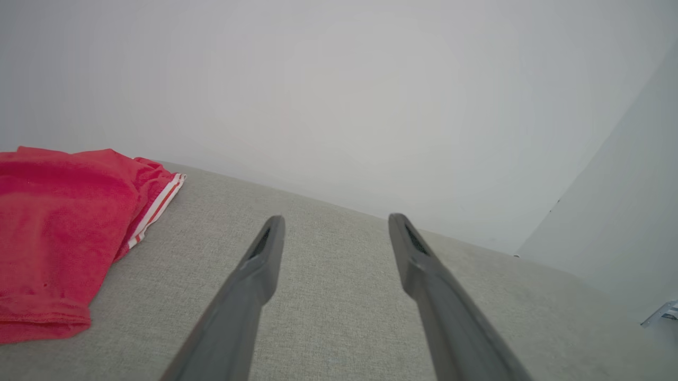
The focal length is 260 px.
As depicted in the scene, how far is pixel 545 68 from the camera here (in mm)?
554

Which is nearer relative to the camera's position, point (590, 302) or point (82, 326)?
point (82, 326)

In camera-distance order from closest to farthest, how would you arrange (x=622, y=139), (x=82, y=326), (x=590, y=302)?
(x=82, y=326)
(x=590, y=302)
(x=622, y=139)

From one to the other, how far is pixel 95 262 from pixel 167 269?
0.058 metres

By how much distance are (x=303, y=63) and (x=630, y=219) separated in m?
0.828

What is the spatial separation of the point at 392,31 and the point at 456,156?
1.048 feet

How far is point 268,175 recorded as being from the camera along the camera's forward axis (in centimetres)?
60.6

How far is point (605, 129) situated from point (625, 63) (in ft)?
0.519

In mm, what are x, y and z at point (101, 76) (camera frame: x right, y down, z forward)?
(-471, -218, 499)

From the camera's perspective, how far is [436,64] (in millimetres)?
533

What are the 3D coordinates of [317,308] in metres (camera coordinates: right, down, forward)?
(-0.020, 0.124, 0.262)

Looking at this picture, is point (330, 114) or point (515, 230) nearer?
point (330, 114)

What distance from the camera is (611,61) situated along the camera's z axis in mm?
557

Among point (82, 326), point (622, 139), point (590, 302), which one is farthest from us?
point (622, 139)

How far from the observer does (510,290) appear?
40.5 cm

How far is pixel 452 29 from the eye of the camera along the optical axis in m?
0.507

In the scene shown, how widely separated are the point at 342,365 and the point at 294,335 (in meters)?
0.049

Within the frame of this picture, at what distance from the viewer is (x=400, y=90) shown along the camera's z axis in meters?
0.549

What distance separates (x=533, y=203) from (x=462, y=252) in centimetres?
39.6

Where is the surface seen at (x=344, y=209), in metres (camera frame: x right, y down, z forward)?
(0.012, 0.045, 0.484)

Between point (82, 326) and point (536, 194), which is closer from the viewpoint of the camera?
point (82, 326)

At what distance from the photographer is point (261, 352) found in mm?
211

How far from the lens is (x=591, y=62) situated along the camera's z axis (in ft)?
1.820
